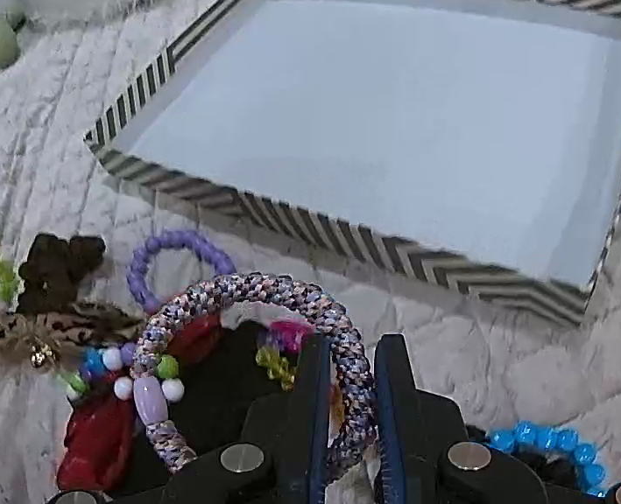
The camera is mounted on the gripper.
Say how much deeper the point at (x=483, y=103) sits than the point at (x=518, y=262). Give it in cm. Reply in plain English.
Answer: The range offset of the point at (x=483, y=103) beyond the point at (x=518, y=262) is 6.5cm.
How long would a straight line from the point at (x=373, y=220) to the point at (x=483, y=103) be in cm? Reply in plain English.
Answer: The distance from the point at (x=373, y=220) to the point at (x=483, y=103) is 10.4cm.
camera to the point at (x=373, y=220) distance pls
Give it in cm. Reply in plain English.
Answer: The camera depth at the point at (x=373, y=220) is 28.1cm.
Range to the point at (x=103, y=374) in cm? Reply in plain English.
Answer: From the look of it, the point at (x=103, y=374) is 22.0cm from the camera.
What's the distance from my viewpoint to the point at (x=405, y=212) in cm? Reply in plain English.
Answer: The camera sees the point at (x=405, y=212) at a depth of 27.8cm.
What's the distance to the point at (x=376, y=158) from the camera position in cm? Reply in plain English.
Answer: The range from the camera to the point at (x=376, y=158) is 30.5cm.
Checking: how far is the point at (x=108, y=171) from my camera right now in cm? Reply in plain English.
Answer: From the viewpoint of this photo, the point at (x=108, y=171) is 38.0cm away.
